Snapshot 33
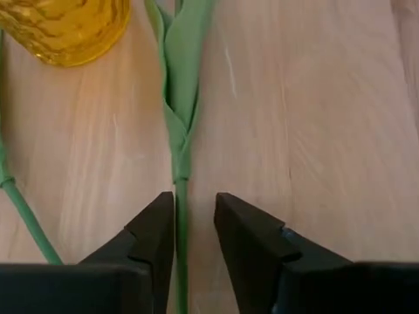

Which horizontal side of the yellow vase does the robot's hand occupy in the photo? right
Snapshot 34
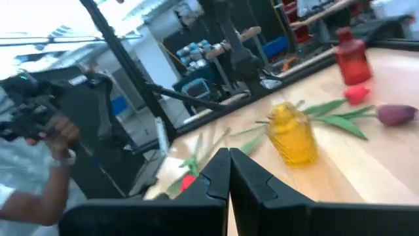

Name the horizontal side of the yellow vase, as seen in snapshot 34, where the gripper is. left
